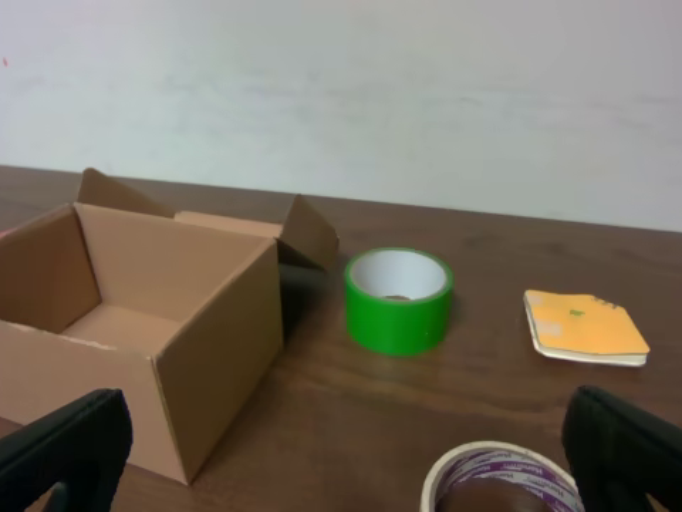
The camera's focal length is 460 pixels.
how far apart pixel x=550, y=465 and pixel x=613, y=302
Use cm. 23.3 cm.
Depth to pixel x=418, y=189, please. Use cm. 60.9 cm.
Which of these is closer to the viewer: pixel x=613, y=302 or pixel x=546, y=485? Pixel x=546, y=485.
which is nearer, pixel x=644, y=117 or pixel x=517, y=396 Pixel x=517, y=396.
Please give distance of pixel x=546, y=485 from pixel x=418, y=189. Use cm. 41.4 cm.
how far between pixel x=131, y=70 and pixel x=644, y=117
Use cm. 64.8 cm.
